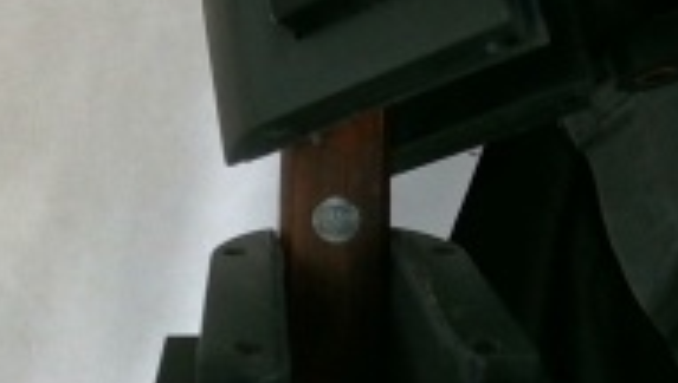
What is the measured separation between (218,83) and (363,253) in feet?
0.09

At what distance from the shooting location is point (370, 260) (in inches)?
3.51

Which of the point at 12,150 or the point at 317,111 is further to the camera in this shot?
the point at 12,150

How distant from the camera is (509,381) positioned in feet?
0.21

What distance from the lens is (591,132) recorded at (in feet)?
0.78

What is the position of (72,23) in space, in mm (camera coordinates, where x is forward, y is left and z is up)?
(155, 55, 34)

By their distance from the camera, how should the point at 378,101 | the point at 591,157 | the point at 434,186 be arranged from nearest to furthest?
the point at 378,101 → the point at 434,186 → the point at 591,157

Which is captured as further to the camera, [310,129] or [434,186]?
[434,186]

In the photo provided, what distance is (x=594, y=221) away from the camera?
0.24 m

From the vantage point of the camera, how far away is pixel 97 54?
0.16 m

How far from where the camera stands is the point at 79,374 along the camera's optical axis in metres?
0.16

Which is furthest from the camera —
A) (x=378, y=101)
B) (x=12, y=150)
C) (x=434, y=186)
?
(x=434, y=186)

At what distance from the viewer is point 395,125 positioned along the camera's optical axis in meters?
0.10

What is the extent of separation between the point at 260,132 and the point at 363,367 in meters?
0.03

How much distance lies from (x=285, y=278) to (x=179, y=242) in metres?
0.08

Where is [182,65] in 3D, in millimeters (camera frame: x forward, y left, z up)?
(160, 33, 26)

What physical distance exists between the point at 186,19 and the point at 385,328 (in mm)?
96

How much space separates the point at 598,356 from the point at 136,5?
174 mm

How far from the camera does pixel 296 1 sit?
83mm

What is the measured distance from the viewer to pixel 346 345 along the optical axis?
87mm

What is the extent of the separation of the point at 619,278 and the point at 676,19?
0.529ft

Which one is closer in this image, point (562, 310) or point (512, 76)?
point (512, 76)

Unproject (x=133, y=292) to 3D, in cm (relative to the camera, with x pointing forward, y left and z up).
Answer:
(15.9, 4.4, -2.1)
